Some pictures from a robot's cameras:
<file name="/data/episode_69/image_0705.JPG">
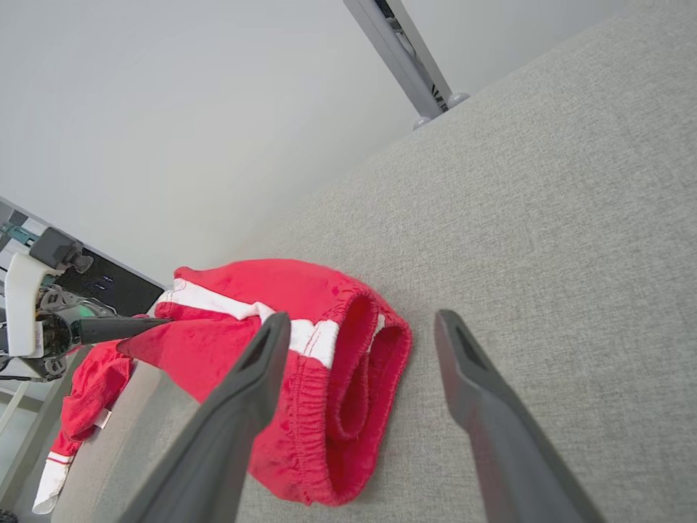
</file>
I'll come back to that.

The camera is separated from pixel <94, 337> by 36.6 centimetres.
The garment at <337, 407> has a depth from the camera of 18.1 centimetres.
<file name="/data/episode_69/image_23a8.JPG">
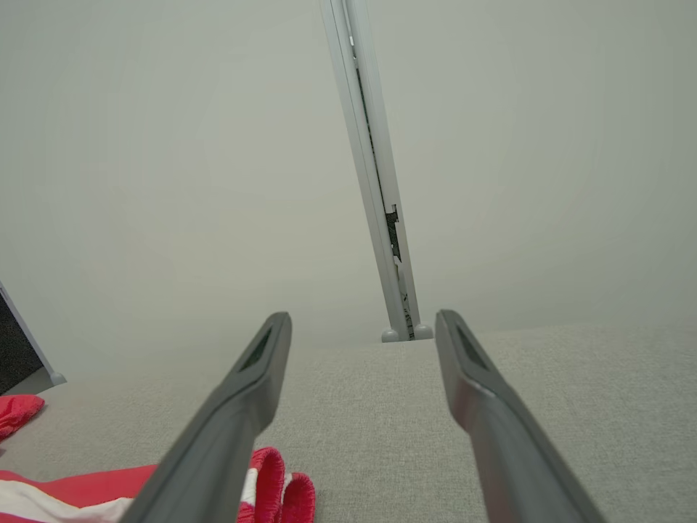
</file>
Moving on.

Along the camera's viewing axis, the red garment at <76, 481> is 30.5 centimetres out.
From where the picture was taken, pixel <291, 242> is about 74.1 centimetres away.
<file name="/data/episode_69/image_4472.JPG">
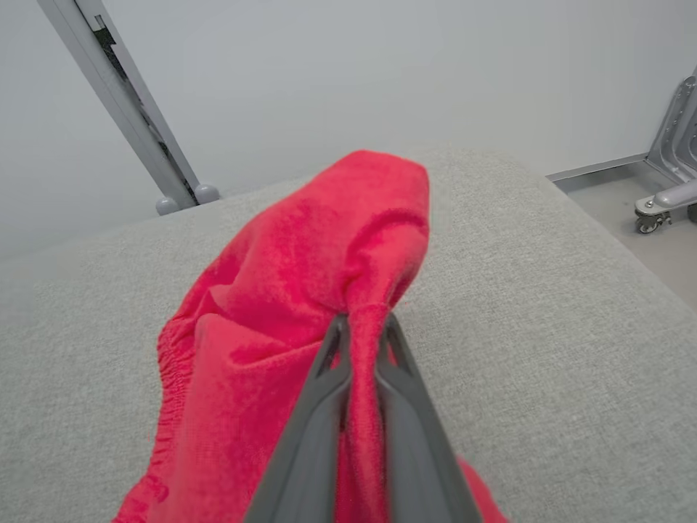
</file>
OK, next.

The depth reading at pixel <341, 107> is 62.0 centimetres.
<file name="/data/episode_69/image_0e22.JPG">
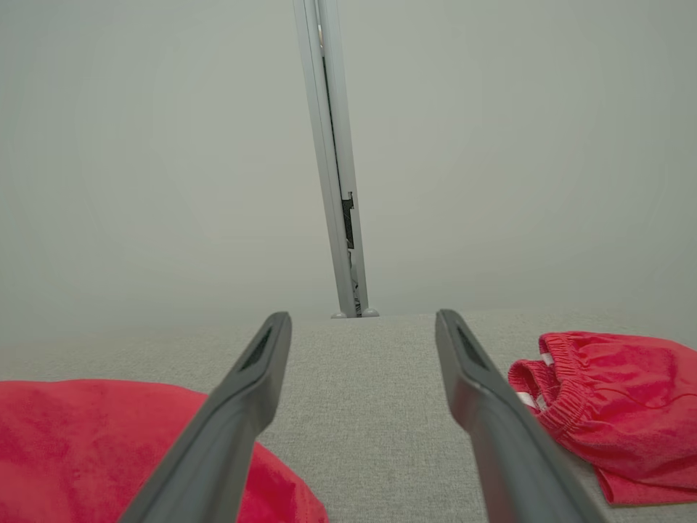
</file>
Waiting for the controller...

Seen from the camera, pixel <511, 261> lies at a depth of 73.3 centimetres.
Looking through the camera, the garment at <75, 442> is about 27.9 centimetres away.
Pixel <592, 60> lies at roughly 59.5 centimetres from the camera.
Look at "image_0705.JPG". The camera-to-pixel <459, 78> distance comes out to 60.1 centimetres.
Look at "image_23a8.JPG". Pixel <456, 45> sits 57.7 centimetres from the camera.
